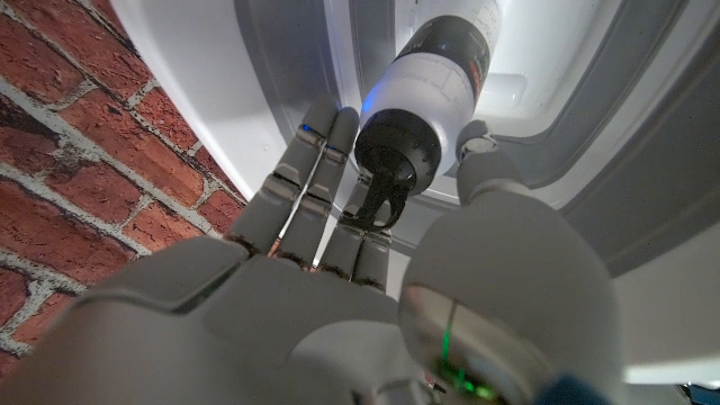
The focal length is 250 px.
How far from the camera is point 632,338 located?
113mm

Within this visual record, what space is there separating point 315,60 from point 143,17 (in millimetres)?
91

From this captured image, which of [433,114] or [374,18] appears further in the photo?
[374,18]

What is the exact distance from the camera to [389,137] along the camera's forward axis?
4.25 inches

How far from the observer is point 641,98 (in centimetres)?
13.3

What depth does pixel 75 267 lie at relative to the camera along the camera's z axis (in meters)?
0.32

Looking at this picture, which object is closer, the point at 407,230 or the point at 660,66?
the point at 660,66

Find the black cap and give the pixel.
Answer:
(401, 149)

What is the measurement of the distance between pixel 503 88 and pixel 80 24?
52.5 cm

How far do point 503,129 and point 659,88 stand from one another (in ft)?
0.36

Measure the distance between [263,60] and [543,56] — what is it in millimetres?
212

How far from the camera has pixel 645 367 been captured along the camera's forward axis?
10.5 cm

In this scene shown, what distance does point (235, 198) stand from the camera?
1.476 feet

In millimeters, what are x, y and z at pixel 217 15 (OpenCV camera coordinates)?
(-62, -77, 106)

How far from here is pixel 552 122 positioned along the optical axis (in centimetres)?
21.2

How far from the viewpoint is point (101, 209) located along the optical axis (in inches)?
13.32

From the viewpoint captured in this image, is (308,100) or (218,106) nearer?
(218,106)

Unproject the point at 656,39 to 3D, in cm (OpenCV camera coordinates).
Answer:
(15.0, -8.1, 12.9)
